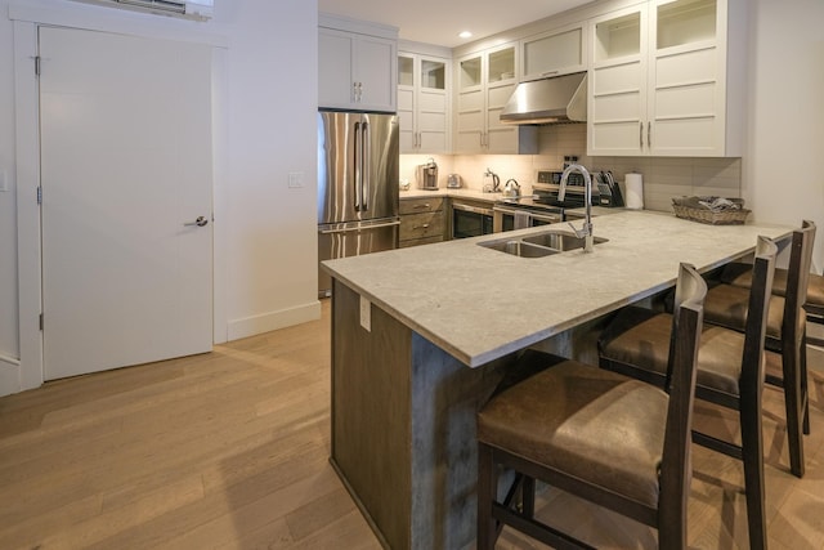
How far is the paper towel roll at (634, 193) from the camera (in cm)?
381.4
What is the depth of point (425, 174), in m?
5.77
